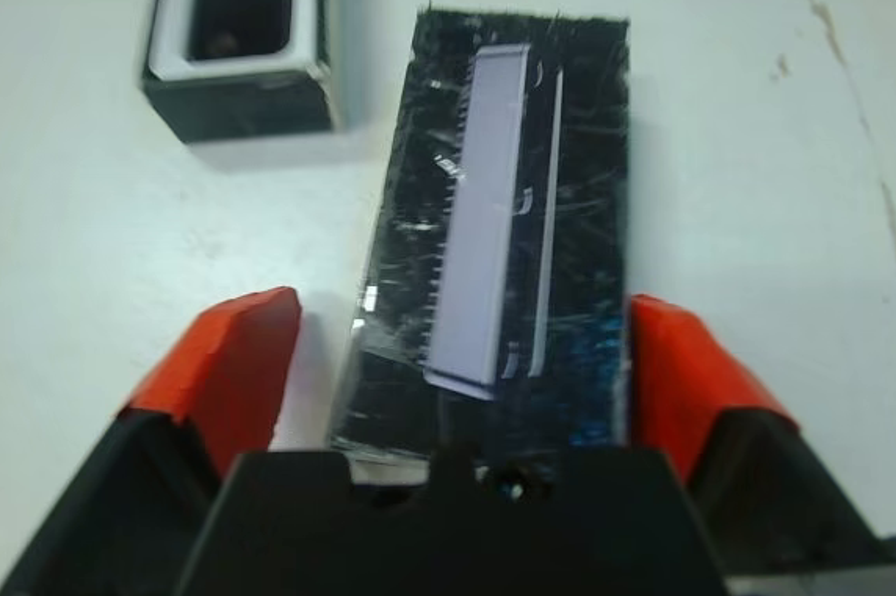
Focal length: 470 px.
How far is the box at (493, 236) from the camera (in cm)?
9.6
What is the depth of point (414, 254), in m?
0.097
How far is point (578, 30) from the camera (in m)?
0.114
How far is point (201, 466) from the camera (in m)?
0.079
